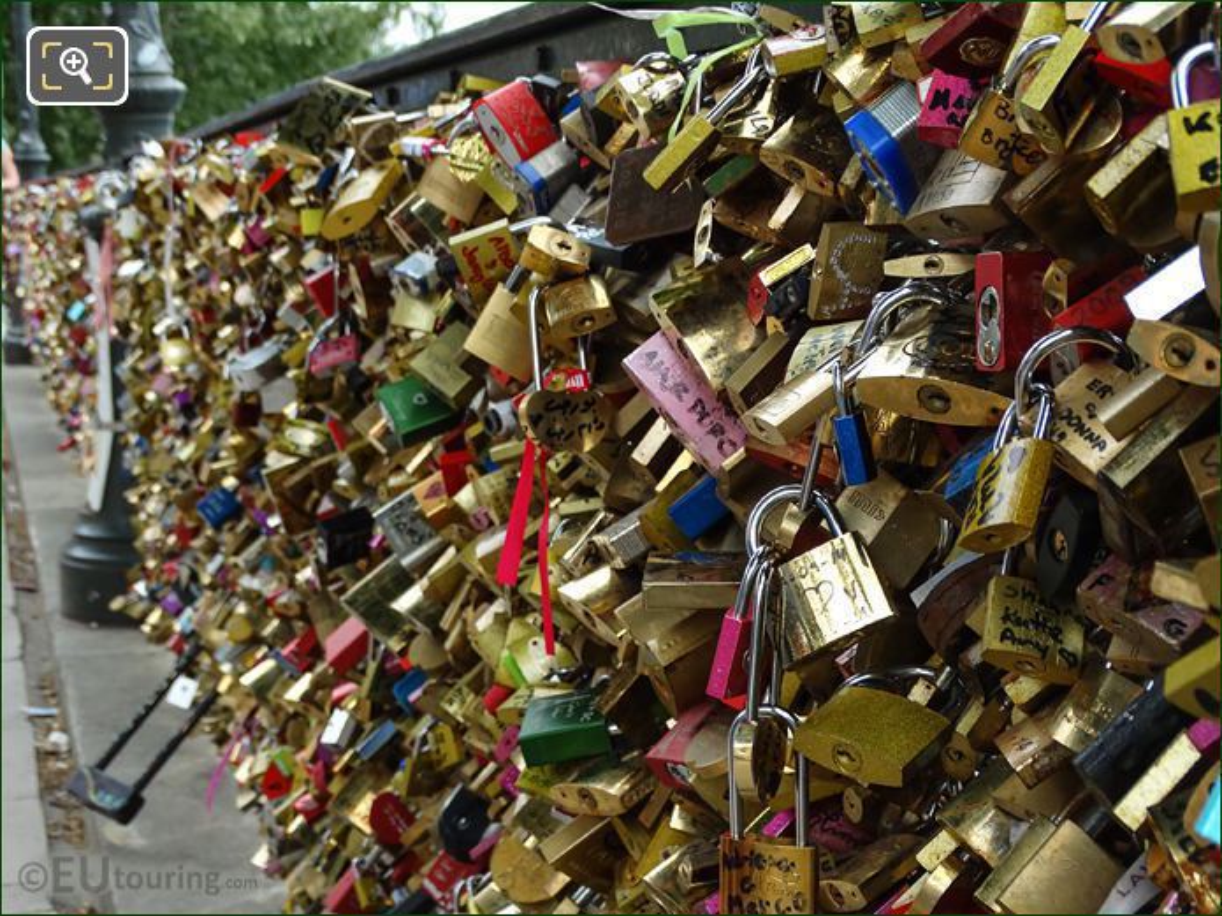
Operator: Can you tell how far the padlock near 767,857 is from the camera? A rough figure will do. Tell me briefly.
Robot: Approximately 40 in.
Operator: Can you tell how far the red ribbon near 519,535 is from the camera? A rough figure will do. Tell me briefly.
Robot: Approximately 52 in.
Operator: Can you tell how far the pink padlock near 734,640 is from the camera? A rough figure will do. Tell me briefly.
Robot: Approximately 40 in.
